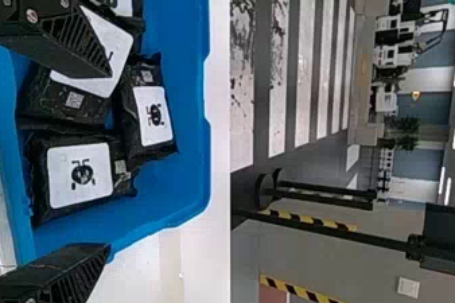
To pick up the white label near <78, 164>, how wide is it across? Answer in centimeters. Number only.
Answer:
6
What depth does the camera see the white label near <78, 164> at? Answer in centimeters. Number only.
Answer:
28
